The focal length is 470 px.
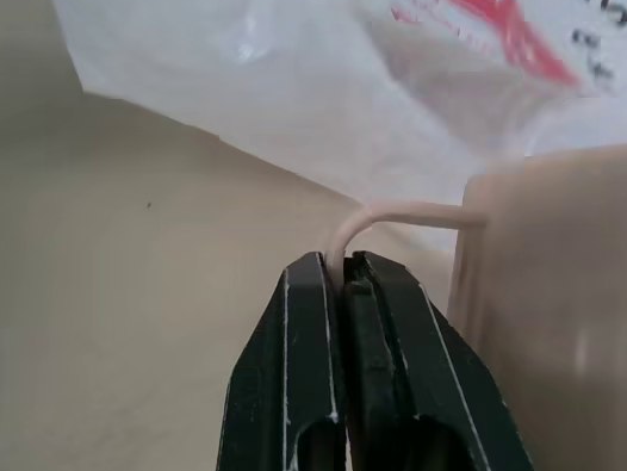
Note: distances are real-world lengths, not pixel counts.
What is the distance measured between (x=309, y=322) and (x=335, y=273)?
0.02 m

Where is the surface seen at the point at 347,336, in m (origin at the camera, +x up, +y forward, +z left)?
(-0.015, 0.071, -0.005)

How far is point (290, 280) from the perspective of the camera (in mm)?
77

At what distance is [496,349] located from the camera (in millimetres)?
93

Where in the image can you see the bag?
(355,100)

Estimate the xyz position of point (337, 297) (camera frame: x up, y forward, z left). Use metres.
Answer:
(-0.011, 0.081, -0.004)

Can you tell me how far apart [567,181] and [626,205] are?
1.0 centimetres

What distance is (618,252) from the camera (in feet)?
0.27

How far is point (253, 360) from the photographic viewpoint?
0.210ft

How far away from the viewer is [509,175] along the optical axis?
9.5 cm

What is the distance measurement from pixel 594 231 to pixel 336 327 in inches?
2.04

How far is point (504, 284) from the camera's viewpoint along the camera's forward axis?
0.09 m

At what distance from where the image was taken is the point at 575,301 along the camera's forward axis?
86 millimetres

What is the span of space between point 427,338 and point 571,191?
45 millimetres

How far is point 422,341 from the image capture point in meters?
0.07
